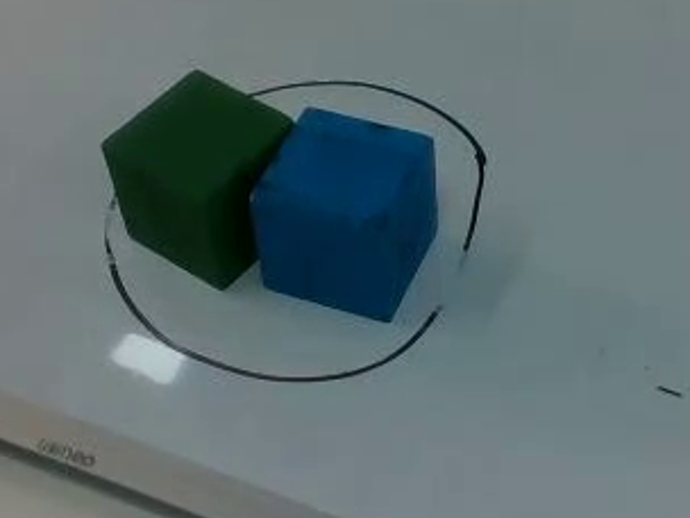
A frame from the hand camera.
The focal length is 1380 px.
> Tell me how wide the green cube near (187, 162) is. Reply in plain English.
Around 54 mm across.
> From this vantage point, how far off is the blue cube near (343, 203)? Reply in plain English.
Its depth is about 454 mm.
